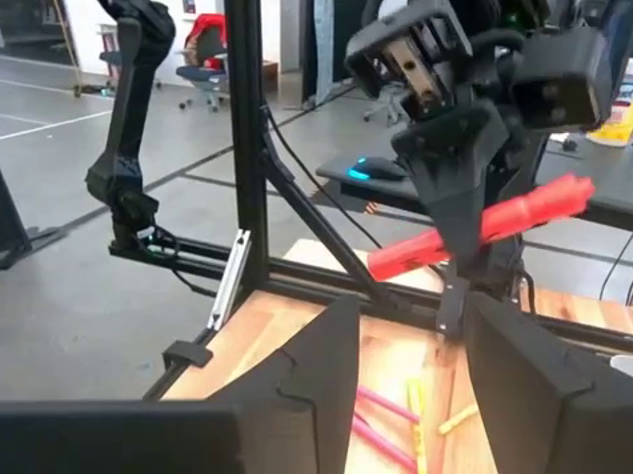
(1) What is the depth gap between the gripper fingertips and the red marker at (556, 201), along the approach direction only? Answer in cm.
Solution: ~10.2 centimeters.
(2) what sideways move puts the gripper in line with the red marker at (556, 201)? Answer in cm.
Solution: Right: 7.6 centimeters.
